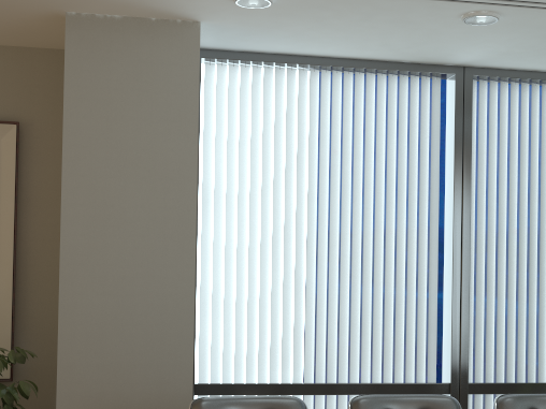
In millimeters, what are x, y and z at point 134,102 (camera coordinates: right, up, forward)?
(-821, 604, 5730)

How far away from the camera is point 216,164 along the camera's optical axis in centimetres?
654

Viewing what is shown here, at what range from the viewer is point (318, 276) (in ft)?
21.6

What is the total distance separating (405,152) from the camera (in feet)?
22.3

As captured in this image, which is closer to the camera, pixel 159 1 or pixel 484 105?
pixel 159 1

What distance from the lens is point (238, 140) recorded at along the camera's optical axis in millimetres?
6633

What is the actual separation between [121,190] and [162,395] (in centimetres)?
125

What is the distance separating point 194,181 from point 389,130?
66.9 inches

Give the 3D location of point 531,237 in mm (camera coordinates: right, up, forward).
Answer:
(1893, -244, 6877)

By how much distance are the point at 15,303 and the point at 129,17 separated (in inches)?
82.4

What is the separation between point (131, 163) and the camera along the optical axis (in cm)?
570

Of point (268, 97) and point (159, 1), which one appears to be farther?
point (268, 97)

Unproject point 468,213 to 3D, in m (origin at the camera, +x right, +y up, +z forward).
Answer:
(1.39, -0.06, 6.71)

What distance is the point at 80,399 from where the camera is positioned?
18.2 ft

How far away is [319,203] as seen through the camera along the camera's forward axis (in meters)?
6.64

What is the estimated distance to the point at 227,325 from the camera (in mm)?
6470

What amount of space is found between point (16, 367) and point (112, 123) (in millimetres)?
1886

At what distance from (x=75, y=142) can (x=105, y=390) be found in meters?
1.47

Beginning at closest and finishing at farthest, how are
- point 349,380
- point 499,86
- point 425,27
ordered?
point 425,27 → point 349,380 → point 499,86

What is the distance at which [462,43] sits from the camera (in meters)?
6.17

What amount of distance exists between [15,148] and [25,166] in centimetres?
14

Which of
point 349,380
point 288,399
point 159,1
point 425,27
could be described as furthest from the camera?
point 349,380

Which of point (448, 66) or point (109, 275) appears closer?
point (109, 275)
